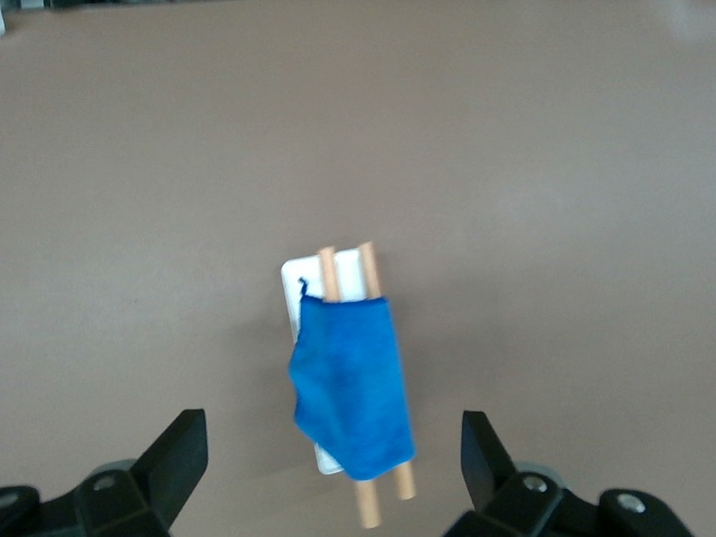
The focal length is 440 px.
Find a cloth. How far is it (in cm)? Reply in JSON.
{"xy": [344, 368], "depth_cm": 36.8}
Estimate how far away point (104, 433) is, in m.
0.447
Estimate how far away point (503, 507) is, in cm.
9.6
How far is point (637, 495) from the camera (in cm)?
9.7
